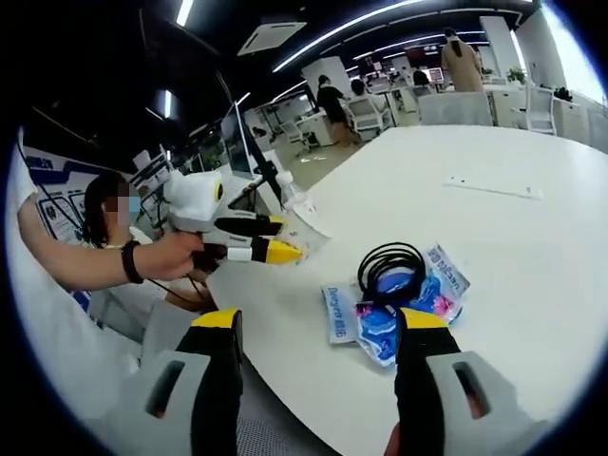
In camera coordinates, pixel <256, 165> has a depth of seventy-two centimetres.
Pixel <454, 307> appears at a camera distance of nineteen centimetres.
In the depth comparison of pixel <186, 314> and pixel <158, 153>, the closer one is pixel <186, 314>.
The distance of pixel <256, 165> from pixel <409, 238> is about sixty centimetres.
